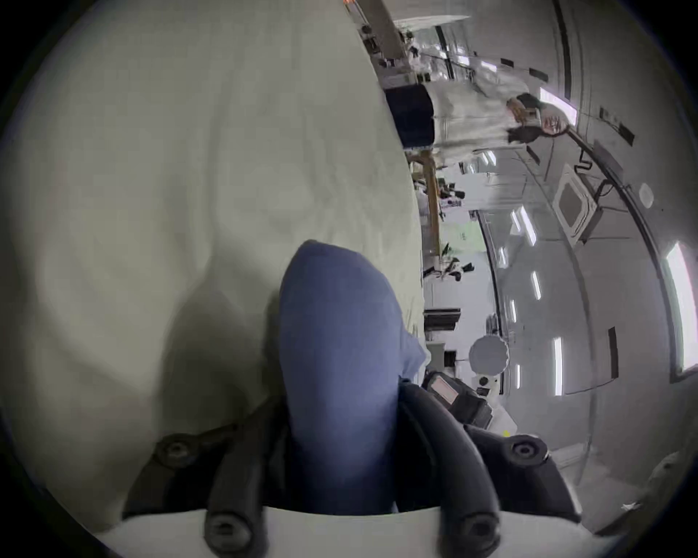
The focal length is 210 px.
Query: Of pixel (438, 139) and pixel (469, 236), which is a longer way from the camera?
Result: pixel (469, 236)
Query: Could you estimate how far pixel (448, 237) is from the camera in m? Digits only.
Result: 5.20
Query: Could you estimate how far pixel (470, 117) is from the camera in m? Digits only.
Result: 0.70
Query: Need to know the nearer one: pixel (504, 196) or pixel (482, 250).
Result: pixel (482, 250)
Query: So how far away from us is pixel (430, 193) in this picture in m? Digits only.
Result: 1.69
